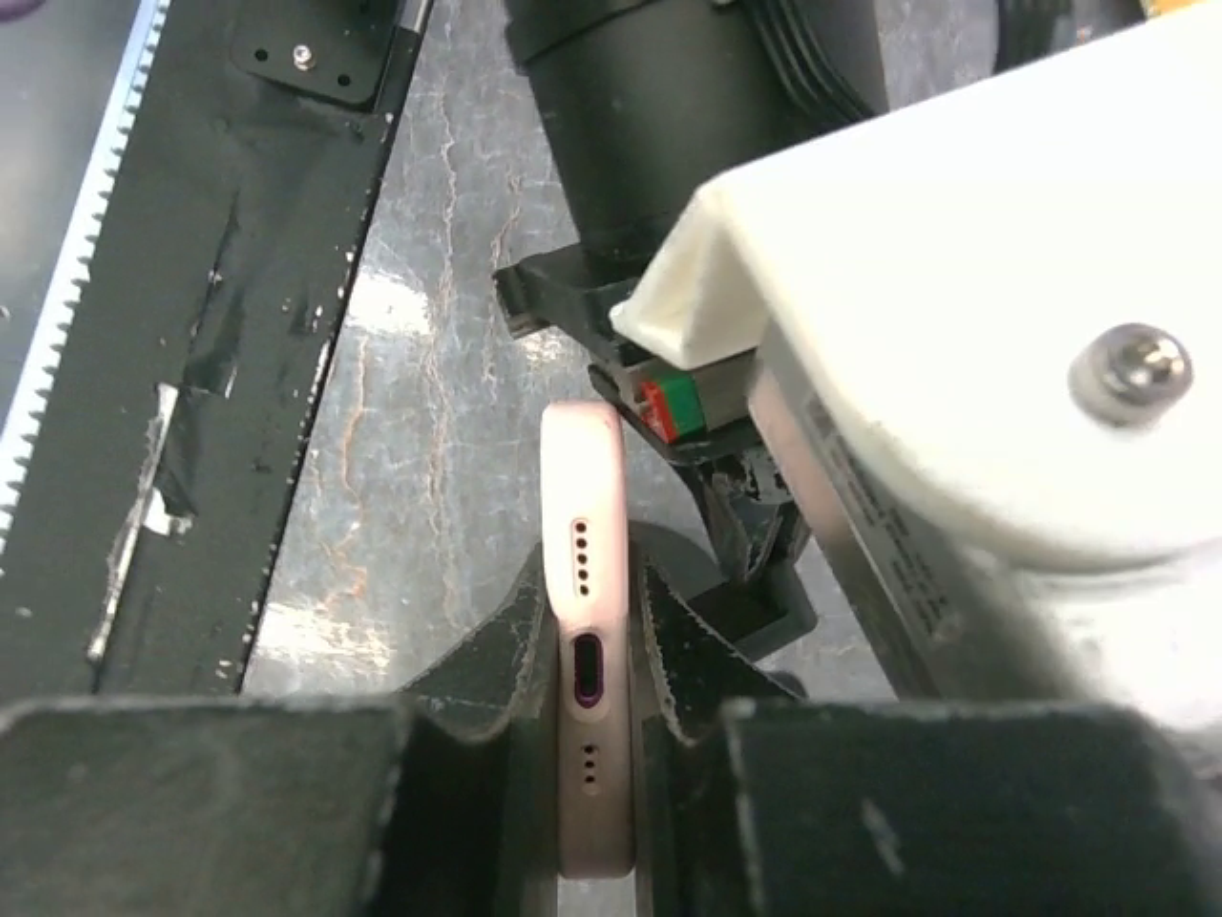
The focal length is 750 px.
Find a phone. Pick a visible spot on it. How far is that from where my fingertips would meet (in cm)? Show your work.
Where the fingertips would meet: at (597, 564), depth ≈ 14.9 cm
Phone: at (583, 438), depth ≈ 10.4 cm
Forward = object depth − fingertip depth = 10.4 − 14.9 = -4.5 cm
Right of the fingertips ≈ -0.1 cm
Down from the fingertips ≈ -2.4 cm
Total distance = √(forward² + right² + down²) = √((-4.5)² + (-0.1)² + (-2.4)²) = 5.1 cm
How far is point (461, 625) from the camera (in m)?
0.369
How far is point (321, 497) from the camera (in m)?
0.362
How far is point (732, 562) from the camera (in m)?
0.203
